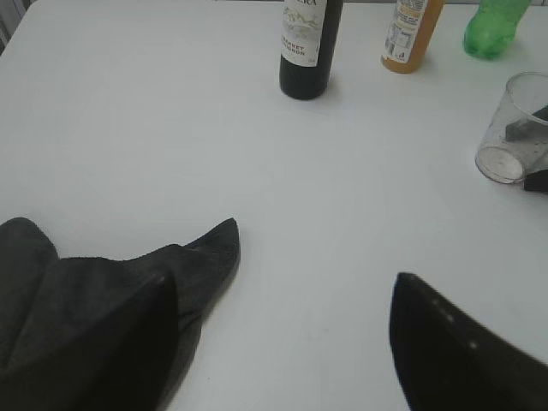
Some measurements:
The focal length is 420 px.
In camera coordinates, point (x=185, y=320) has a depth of 29.0 cm.
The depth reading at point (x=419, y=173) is 41.9 cm.
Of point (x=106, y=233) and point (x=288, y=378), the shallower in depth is point (x=288, y=378).
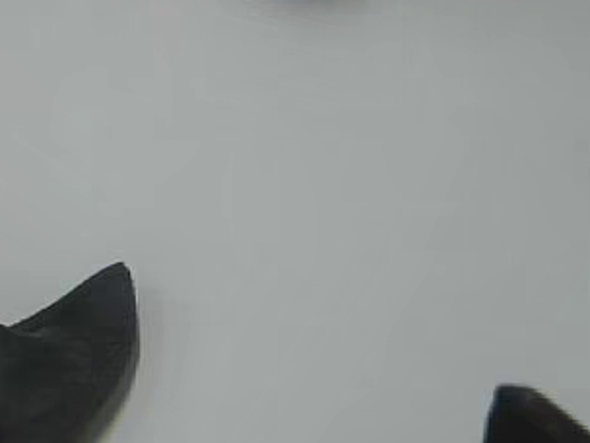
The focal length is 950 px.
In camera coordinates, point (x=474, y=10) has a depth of 48.9 cm.
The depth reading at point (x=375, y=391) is 34.1 cm.
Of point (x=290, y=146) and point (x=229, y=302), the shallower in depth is point (x=229, y=302).
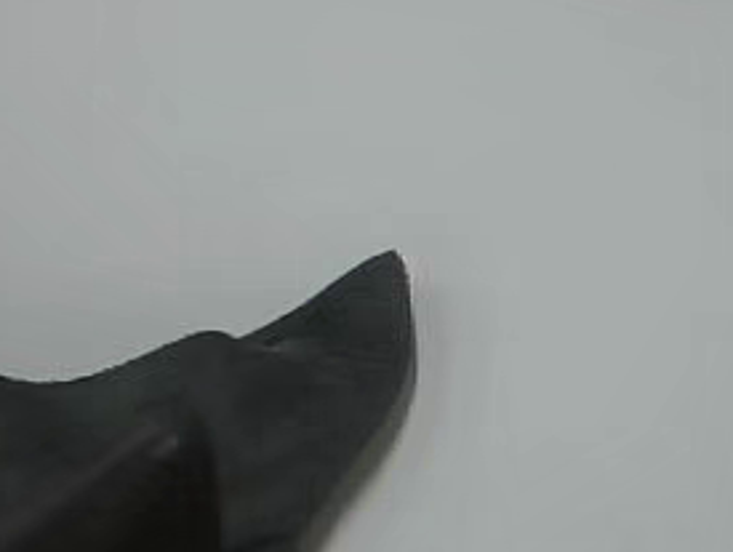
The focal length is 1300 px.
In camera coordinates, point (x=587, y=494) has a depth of 32.2 cm.
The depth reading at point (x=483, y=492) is 32.2 cm.
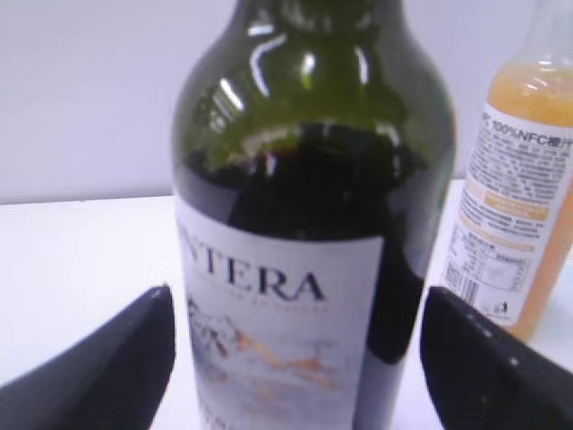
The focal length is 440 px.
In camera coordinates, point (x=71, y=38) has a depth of 30.1 cm.
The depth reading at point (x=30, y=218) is 30.2 cm.
